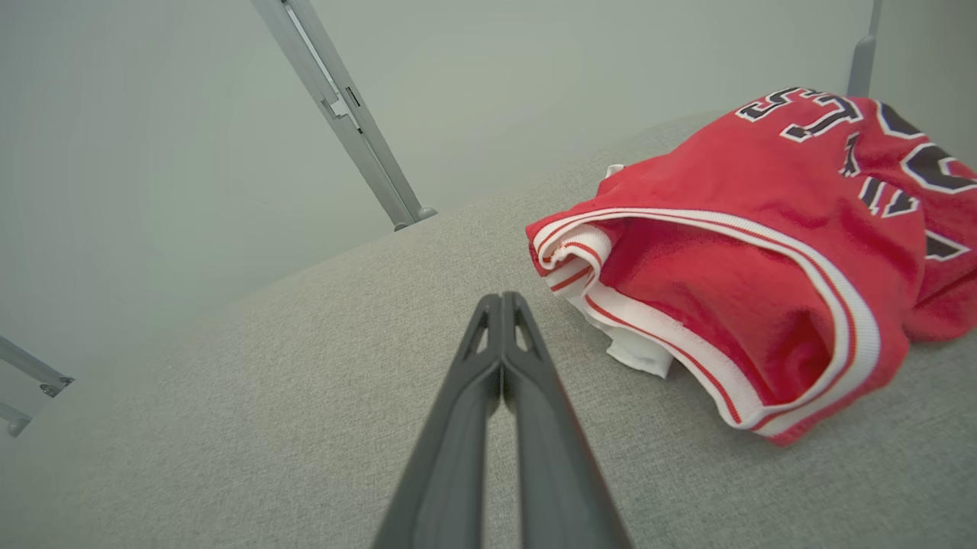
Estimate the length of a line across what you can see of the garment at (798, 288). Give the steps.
Physical size ≈ 14.7 cm
Endpoints: (698, 131), (865, 393)
Size in the image = √((865 - 698)² + (393 - 131)²) = 311 px
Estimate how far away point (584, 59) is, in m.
0.659
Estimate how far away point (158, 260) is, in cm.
76.8
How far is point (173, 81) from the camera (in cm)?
59.4
